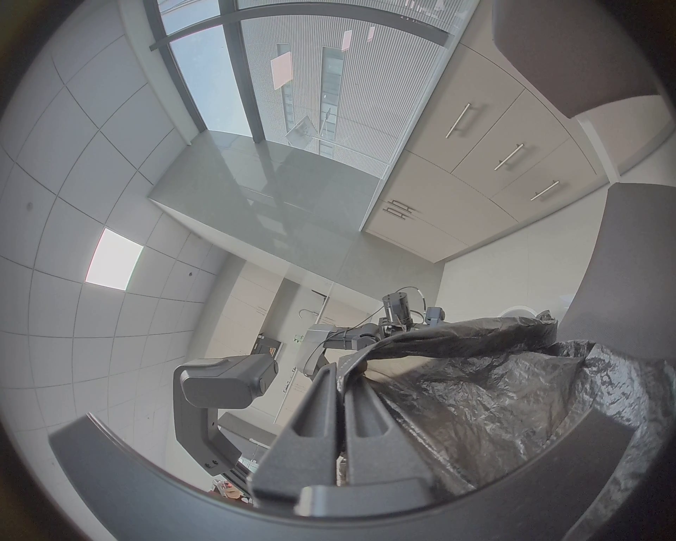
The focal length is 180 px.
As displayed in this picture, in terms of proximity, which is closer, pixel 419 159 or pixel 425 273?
pixel 419 159

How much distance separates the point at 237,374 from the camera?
0.517 feet

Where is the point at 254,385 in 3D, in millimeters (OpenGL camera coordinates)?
(-84, -115, -155)

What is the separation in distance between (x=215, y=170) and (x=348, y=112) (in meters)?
1.247

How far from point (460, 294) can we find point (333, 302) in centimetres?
188.4

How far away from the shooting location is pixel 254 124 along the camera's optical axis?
4.224 ft

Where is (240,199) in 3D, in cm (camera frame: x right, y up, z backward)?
(-79.1, 58.0, -131.7)

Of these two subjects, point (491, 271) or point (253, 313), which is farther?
point (253, 313)

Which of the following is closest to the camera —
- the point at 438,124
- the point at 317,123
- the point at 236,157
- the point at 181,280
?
the point at 438,124

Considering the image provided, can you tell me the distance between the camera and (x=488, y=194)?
618 millimetres

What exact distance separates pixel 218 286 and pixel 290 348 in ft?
5.540

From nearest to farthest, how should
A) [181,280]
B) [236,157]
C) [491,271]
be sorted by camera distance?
[491,271], [236,157], [181,280]

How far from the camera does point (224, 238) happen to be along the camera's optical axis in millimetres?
1454

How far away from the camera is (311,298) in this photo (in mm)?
3052

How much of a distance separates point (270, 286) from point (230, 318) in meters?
0.840

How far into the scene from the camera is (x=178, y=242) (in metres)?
1.837

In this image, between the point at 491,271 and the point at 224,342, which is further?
the point at 224,342

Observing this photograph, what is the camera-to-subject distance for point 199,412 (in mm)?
157

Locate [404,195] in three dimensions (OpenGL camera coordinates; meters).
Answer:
(0.345, 0.392, -0.878)

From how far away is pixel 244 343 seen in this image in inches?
100.73

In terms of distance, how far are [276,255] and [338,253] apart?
45.2 cm

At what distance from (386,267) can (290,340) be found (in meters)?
2.237

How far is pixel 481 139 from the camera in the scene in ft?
1.423
